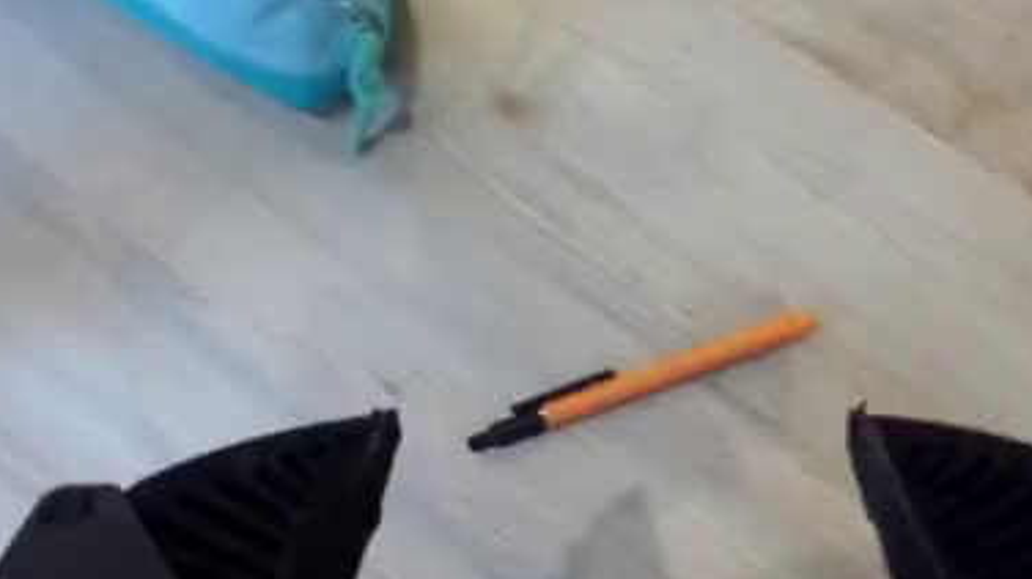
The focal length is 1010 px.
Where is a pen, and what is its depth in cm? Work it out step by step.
Position in the image: (646, 380)
Edges: (467, 441), (813, 316)
Apparent size = √((813 − 467)² + (441 − 316)²) = 368 px
Actual size ≈ 14.5 cm
Distance from the camera = focal length × actual size ÷ apparent size = 1010 × 14.5 ÷ 368 = 39.8 cm
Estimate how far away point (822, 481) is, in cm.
38.7
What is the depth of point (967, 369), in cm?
38.7
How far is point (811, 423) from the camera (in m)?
0.391
